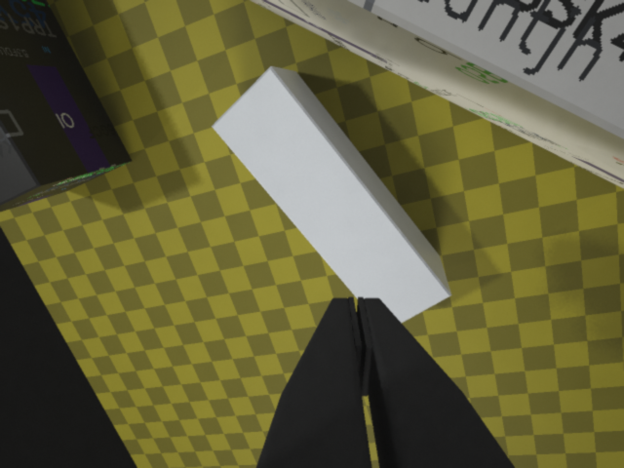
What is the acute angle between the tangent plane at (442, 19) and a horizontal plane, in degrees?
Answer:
0
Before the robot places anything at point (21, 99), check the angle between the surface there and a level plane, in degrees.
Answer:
90
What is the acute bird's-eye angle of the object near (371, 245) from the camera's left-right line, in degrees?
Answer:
50
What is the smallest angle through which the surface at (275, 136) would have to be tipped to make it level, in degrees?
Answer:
0
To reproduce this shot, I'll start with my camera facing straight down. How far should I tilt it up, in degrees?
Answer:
24
